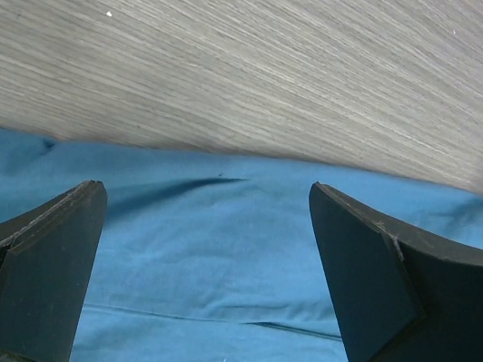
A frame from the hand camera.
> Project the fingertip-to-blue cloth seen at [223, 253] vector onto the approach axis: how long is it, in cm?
2.1
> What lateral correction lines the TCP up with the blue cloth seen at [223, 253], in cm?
1.0 to the right
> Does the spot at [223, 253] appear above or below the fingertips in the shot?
below
